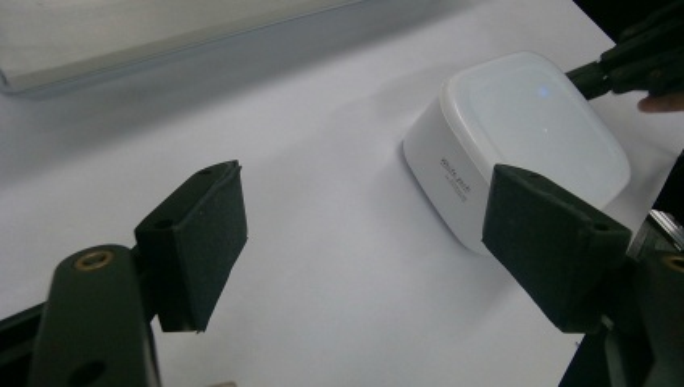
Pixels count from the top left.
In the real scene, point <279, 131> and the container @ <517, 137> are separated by 14.2 cm, point to point.
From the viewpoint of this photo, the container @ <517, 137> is 20.0 cm away.
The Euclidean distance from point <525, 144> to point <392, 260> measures 10.2 cm.
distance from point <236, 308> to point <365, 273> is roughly 7.3 cm
